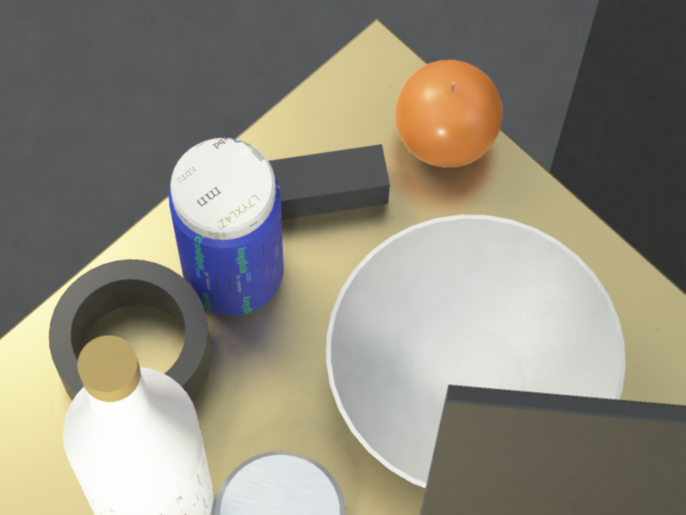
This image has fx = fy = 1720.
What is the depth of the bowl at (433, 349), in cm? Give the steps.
Physical size ~ 19.2 cm
Opposite edges: (333, 395), (595, 275)
Apparent size = sqrt((595 - 333)**2 + (395 - 275)**2) = 288 px
Depth = focal length * physical size / apparent size = 1720 * 19.2 / 288 = 114.7 cm
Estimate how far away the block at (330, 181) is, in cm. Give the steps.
Physical size ~ 4.3 cm
Opposite edges: (326, 152), (335, 211)
Apparent size = sqrt((335 - 326)**2 + (211 - 152)**2) = 60 px
Depth = focal length * physical size / apparent size = 1720 * 4.3 / 60 = 123.3 cm
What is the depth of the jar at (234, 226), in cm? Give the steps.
Physical size ~ 6.8 cm
Opposite edges: (174, 230), (281, 223)
Apparent size = sqrt((281 - 174)**2 + (230 - 223)**2) = 107 px
Depth = focal length * physical size / apparent size = 1720 * 6.8 / 107 = 109.3 cm
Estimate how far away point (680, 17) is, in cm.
164.0
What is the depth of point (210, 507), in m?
1.092
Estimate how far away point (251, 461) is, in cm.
111.7
